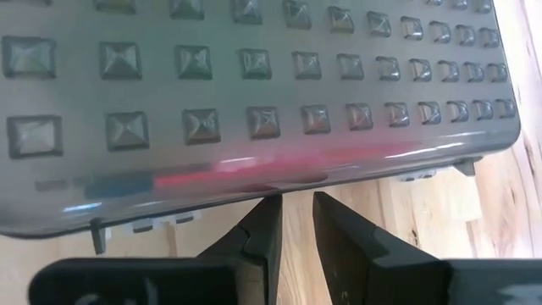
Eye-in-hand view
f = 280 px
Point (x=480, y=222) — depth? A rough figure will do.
20 centimeters
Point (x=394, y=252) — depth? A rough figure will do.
6 centimeters
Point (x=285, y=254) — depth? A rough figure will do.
14 centimeters
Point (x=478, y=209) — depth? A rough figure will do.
20 centimeters
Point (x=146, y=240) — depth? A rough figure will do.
12 centimeters
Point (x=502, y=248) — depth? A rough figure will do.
21 centimeters
